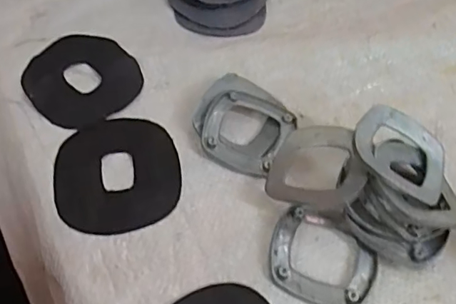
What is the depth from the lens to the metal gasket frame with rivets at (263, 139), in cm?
35.3
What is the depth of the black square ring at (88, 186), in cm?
32.9
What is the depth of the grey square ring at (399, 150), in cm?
31.6
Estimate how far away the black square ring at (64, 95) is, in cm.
37.3
